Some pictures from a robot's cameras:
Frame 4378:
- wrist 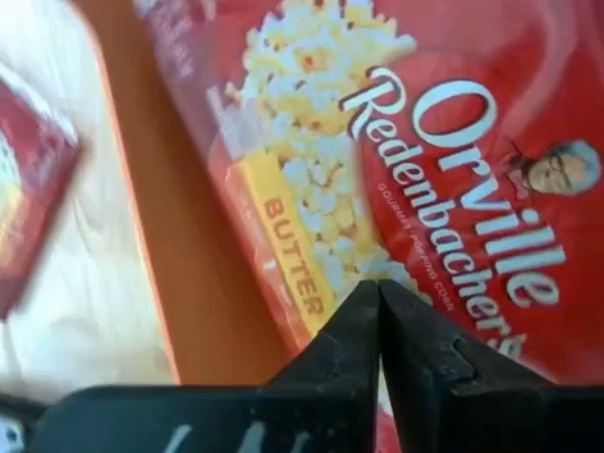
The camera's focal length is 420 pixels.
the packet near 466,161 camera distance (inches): 4.0
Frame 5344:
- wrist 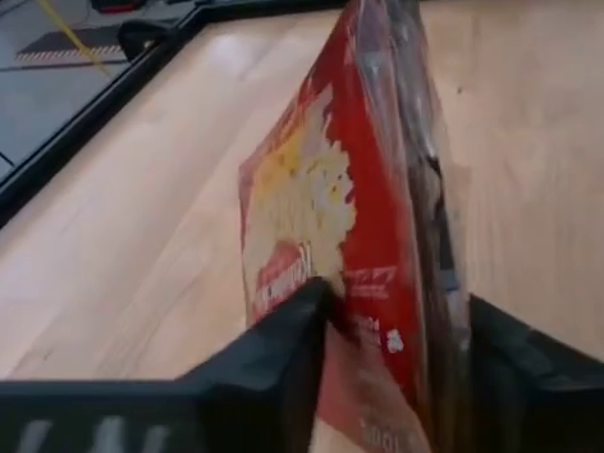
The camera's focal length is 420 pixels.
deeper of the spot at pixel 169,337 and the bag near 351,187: spot at pixel 169,337
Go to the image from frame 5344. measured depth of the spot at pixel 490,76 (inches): 12.6
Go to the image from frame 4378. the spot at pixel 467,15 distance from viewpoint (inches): 3.7
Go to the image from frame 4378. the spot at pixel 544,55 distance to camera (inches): 3.5
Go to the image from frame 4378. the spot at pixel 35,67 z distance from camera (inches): 10.2
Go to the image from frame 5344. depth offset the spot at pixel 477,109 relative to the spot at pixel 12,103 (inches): -107.1
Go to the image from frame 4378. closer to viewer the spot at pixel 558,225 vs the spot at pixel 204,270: spot at pixel 558,225
